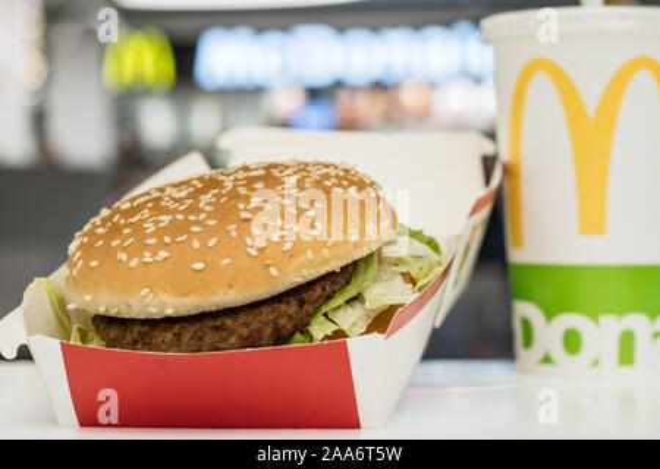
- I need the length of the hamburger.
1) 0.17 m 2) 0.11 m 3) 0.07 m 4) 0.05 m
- 2) 0.11 m
